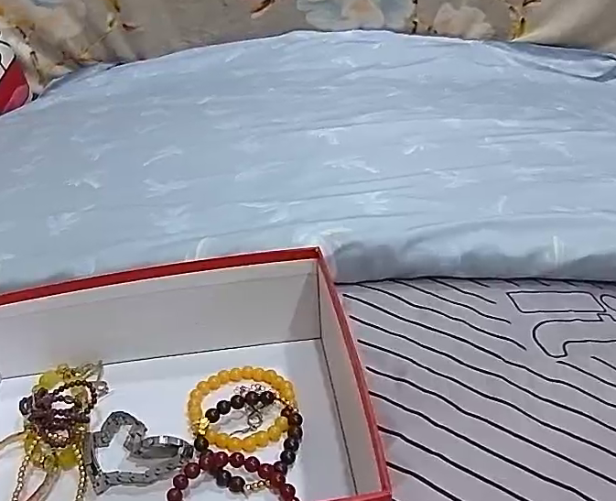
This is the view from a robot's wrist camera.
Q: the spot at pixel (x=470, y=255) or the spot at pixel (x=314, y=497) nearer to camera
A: the spot at pixel (x=314, y=497)
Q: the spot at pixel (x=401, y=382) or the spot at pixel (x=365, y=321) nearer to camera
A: the spot at pixel (x=401, y=382)
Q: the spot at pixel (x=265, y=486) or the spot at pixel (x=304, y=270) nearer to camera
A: the spot at pixel (x=265, y=486)
